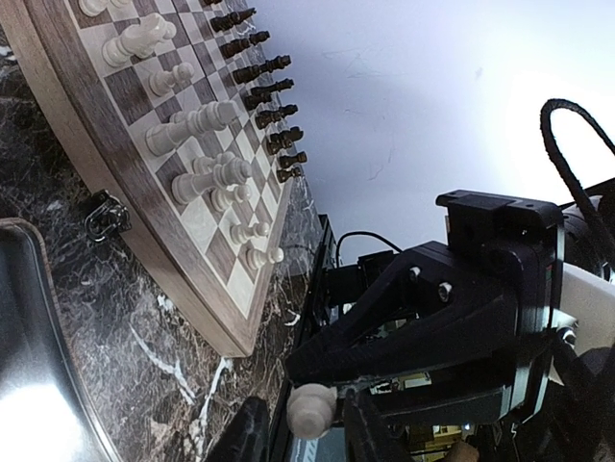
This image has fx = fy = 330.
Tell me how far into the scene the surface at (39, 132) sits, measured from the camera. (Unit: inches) The depth is 4.7 in.
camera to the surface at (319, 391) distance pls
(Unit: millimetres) Maybe 94 mm.
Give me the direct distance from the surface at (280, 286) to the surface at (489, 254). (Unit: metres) Straight line: 0.303 m.
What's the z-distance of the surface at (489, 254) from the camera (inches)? Estimated at 3.9 in.
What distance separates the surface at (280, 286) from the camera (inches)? That's 15.1 in.
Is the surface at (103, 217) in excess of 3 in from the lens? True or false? true
